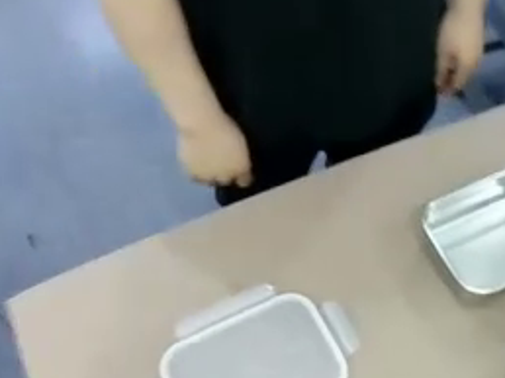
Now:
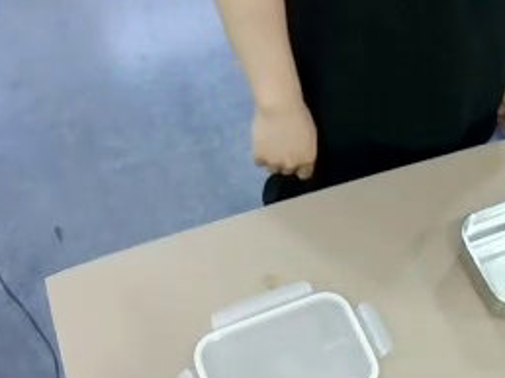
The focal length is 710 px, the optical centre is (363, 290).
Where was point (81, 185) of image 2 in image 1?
[52, 190]
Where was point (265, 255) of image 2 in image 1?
[225, 259]
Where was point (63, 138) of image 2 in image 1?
[31, 144]
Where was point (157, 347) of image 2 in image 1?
[123, 362]
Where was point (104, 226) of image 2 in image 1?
[78, 230]
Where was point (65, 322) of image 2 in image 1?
[30, 343]
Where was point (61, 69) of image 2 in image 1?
[25, 75]
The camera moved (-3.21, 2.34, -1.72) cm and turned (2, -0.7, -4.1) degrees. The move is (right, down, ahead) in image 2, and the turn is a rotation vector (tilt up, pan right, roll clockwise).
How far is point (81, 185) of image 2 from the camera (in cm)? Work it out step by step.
In image 1: (52, 190)
Lens distortion: too large to triangulate
Estimated depth ≈ 191.1 cm
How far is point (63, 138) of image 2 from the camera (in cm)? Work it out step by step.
In image 1: (31, 144)
Lens distortion: too large to triangulate
Estimated depth ≈ 197.9 cm
